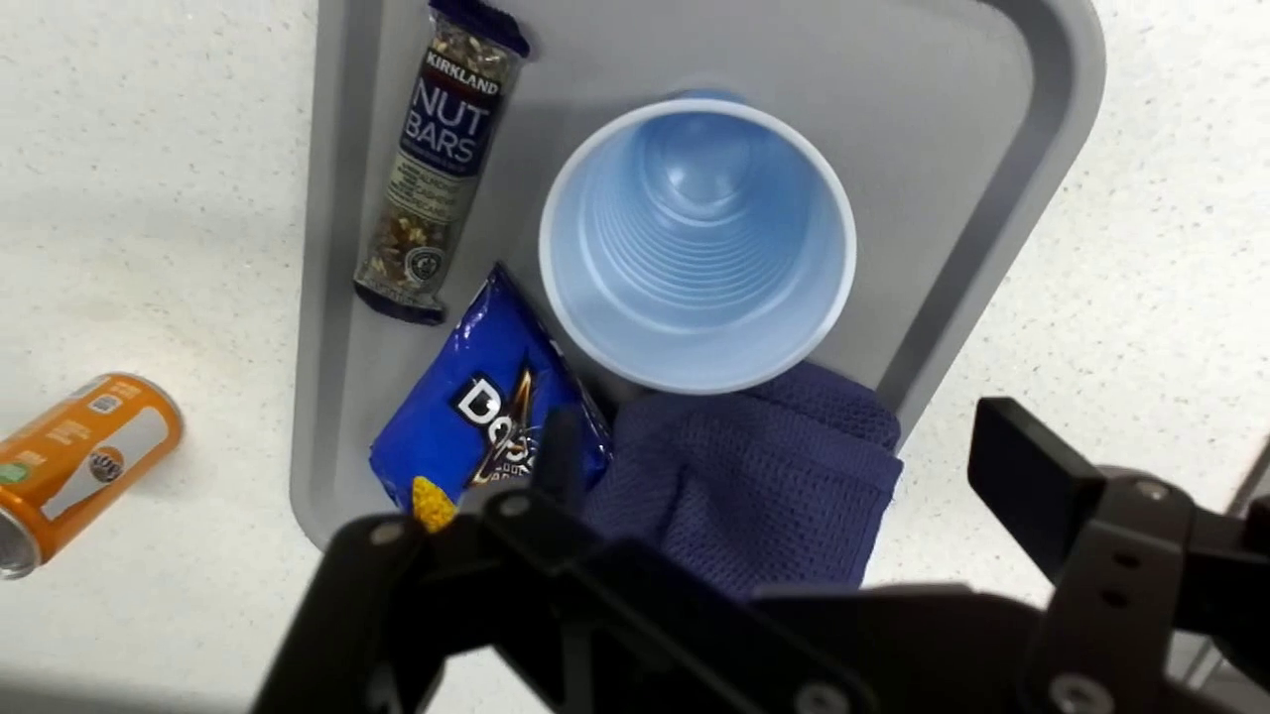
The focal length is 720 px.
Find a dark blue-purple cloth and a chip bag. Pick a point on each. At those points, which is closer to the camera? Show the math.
Dark blue-purple cloth: pixel (747, 482), depth ≈ 30.9 cm
Chip bag: pixel (456, 442), depth ≈ 35.0 cm
Comparison: 30.9 < 35.0
Closer to the camera: dark blue-purple cloth
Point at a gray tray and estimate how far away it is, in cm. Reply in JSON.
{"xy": [941, 90], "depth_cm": 29.4}
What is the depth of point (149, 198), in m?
0.36
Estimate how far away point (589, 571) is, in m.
0.09
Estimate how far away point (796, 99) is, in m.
0.30
